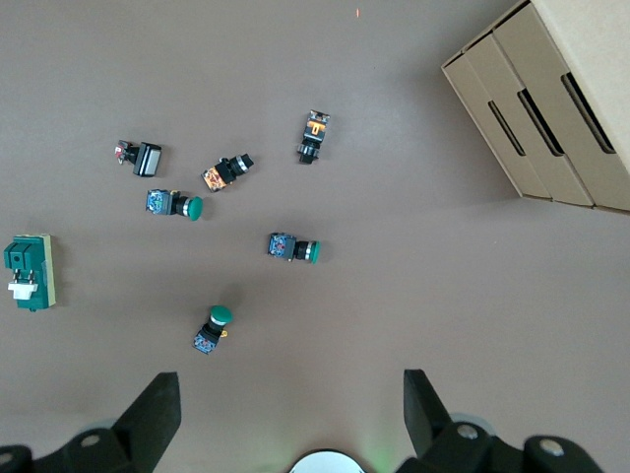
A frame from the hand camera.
(1) Which is closer: pixel (212, 89), pixel (500, 28)?
1. pixel (500, 28) 2. pixel (212, 89)
Solution: 1. pixel (500, 28)
(2) i need the depth for pixel (404, 429)
1. 977 mm 2. 1389 mm 3. 1974 mm 4. 688 mm
Solution: 4. 688 mm
(3) Compare the depth of pixel (548, 299) and pixel (565, 26); which is closer to the camera?
1. pixel (565, 26) 2. pixel (548, 299)
Solution: 1. pixel (565, 26)
(4) Let me check the distance from pixel (404, 429) to pixel (258, 278).
1. 383 mm 2. 658 mm
Solution: 1. 383 mm
(5) So how far away from us is pixel (70, 242) in this picture?
1. 624 mm 2. 2936 mm 3. 1353 mm 4. 6370 mm
Solution: 1. 624 mm
(6) How far off is pixel (548, 299) from pixel (212, 89)?
1. 166 mm 2. 644 mm 3. 327 mm
Solution: 2. 644 mm
(7) Straight-line distance, pixel (565, 26) to pixel (500, 28)?
1. 43 mm 2. 73 mm 3. 124 mm
Solution: 2. 73 mm
